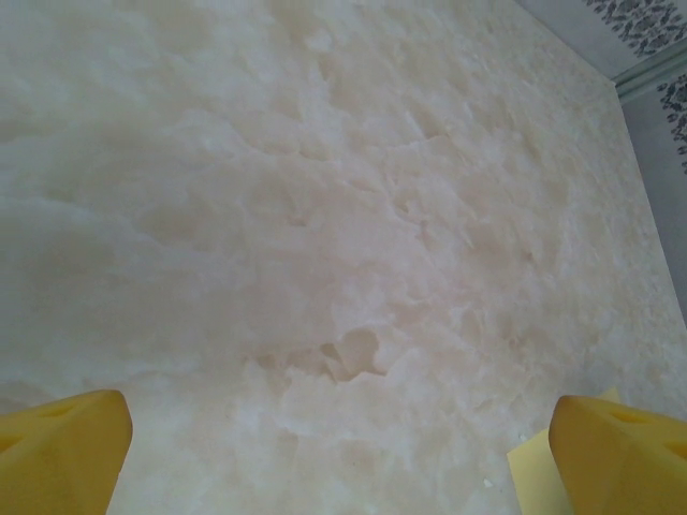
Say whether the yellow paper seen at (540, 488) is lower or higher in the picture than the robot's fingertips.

The yellow paper seen at (540, 488) is lower in the picture.

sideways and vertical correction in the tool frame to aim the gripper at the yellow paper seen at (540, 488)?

The sideways and vertical offset from the gripper's axis to the yellow paper seen at (540, 488) is 0.141 m to the right and 0.200 m down.

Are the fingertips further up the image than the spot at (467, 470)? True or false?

True.

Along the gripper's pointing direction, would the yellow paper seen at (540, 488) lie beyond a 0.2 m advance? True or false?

false

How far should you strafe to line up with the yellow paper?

The off-center distance of the yellow paper from the gripper centerline is 0.141 m to the right.

